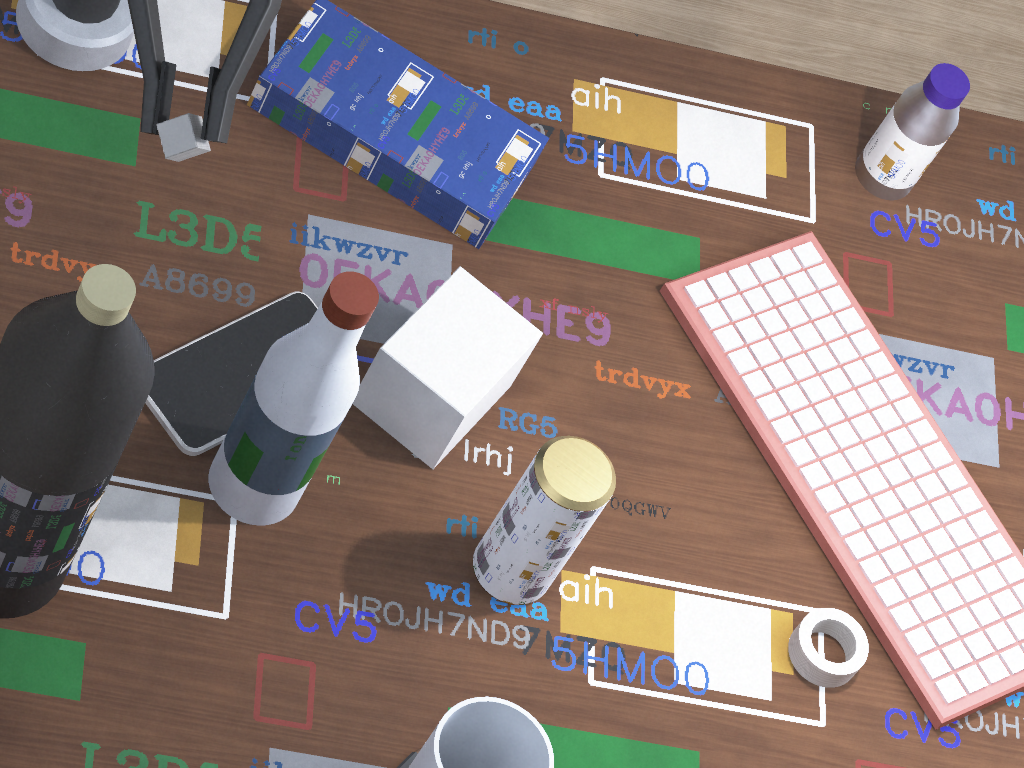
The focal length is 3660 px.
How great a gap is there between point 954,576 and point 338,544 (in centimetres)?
42.3

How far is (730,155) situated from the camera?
259.6cm

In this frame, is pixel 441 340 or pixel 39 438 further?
pixel 441 340

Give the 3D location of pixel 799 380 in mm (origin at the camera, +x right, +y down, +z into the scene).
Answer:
(196, -2, 2494)

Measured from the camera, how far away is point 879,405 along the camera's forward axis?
2.50 meters

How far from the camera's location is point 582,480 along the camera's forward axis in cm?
224.8

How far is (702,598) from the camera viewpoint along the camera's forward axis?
2.40 meters

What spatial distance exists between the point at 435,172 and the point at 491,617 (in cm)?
31.8

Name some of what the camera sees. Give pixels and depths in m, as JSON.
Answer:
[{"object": "keyboard", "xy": [865, 470], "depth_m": 2.473}, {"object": "can", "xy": [544, 520], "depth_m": 2.256}]

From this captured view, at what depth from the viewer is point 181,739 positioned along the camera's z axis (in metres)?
2.22

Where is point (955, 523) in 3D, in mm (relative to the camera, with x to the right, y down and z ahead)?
(299, 94, 2470)

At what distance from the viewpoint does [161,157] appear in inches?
96.05

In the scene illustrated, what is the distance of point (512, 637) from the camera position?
2.33 meters

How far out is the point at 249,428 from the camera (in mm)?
2245

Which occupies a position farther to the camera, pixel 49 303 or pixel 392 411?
pixel 392 411

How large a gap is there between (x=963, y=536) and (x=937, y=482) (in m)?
0.04

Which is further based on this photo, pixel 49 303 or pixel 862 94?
pixel 862 94

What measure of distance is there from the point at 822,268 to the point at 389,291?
316 millimetres
